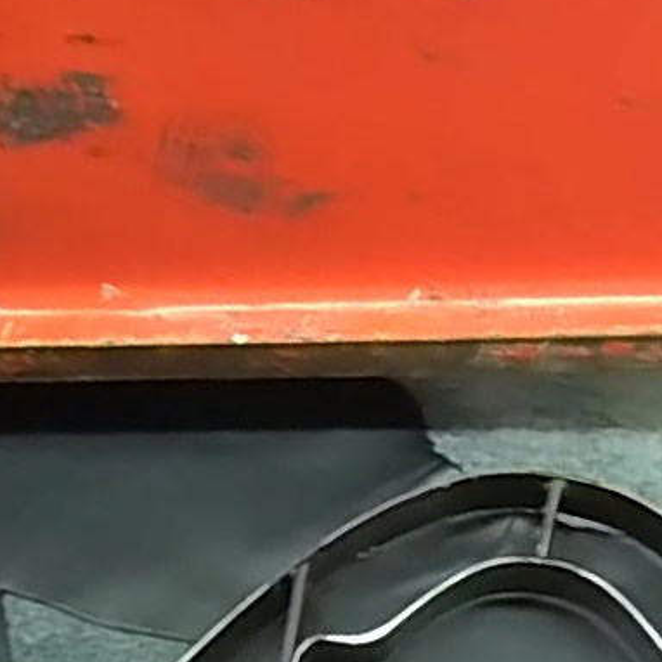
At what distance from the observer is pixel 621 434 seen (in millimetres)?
458

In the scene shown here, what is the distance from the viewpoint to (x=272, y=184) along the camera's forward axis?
0.385m

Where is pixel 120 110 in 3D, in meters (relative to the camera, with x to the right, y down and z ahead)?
(-0.069, -0.073, 0.366)

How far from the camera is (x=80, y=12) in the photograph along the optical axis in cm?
33.8

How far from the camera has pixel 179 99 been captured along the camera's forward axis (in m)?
0.360

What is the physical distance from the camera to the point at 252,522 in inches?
17.58

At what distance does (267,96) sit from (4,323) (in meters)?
0.152

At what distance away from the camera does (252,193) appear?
0.389m

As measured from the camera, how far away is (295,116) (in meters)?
0.364

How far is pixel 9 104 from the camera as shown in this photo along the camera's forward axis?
0.364 metres

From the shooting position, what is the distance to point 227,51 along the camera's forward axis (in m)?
0.345

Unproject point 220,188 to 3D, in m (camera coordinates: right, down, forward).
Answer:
(-0.039, -0.050, 0.388)

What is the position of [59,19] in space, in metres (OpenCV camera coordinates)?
(-0.083, -0.094, 0.340)
